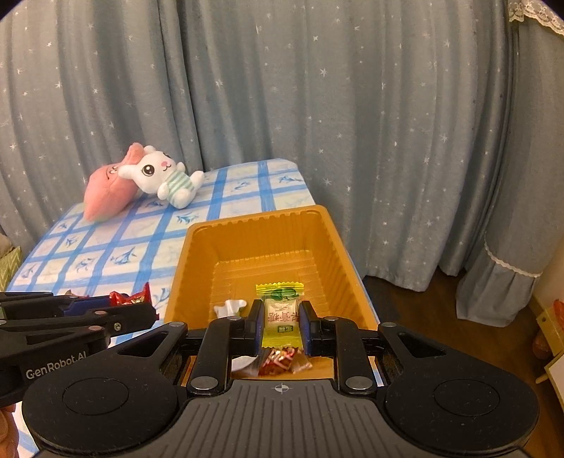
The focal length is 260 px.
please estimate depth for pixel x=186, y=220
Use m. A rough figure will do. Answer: It's about 0.53 m away.
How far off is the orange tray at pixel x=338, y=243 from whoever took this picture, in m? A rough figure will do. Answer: Around 0.33 m.
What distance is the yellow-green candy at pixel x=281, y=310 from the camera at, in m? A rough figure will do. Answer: Close to 0.14 m.
